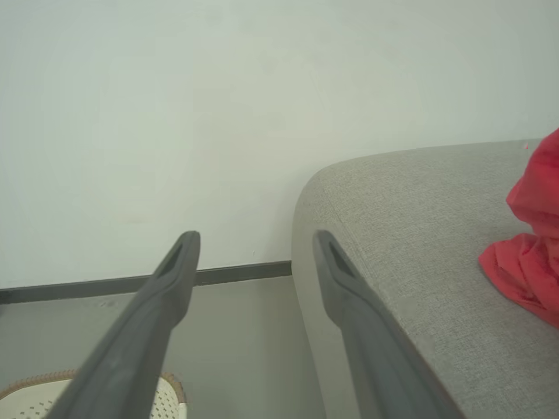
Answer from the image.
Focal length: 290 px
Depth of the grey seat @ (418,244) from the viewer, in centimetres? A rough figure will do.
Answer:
28cm.
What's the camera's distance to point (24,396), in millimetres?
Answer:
359mm.
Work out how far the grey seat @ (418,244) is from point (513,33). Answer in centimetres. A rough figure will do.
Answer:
44cm.
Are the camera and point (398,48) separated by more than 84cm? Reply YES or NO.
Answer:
NO.
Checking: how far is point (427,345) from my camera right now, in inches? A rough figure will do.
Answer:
8in.
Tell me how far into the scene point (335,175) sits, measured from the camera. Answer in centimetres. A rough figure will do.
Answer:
45cm.
